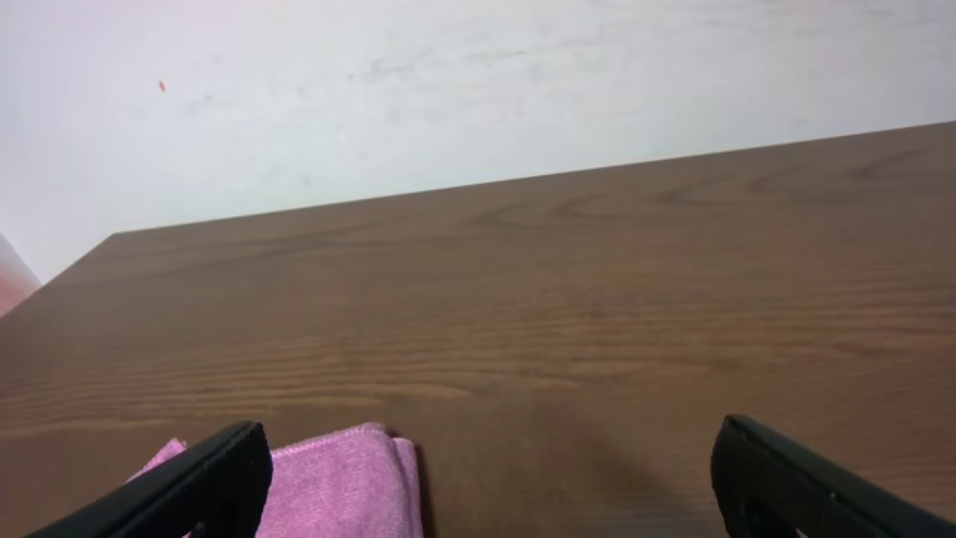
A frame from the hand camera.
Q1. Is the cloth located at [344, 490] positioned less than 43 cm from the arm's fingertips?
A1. Yes

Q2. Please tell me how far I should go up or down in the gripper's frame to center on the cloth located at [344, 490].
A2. 13.7 cm down

